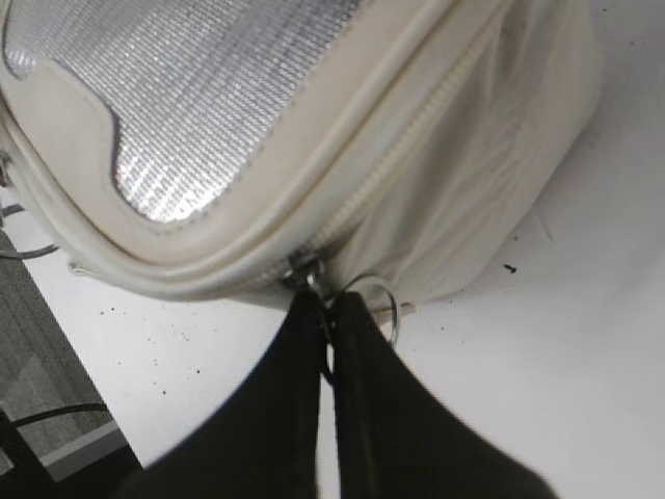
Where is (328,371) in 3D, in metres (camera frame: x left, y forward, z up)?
(0.001, 0.115, -0.032)

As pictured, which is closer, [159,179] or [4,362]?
[159,179]

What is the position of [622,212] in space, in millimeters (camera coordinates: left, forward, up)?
(-106, 189, 7)

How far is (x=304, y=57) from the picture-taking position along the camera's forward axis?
0.103 m

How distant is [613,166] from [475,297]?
0.234 ft

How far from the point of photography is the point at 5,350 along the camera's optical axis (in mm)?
1462

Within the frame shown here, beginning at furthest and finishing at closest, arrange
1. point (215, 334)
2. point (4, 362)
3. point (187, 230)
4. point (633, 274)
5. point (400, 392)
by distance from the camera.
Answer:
point (4, 362) → point (215, 334) → point (633, 274) → point (187, 230) → point (400, 392)

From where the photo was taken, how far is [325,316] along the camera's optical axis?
108 millimetres

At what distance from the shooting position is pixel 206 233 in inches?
4.30

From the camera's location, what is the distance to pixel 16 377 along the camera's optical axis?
4.663 ft

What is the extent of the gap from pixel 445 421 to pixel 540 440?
0.458 feet

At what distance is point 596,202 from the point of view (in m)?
0.193

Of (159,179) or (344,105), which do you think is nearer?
(344,105)

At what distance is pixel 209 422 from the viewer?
0.072 meters

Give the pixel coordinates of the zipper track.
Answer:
[416,136]

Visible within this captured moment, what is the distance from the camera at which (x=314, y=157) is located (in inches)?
3.86

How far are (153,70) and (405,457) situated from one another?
110 millimetres

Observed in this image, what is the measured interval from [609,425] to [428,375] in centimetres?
6.5
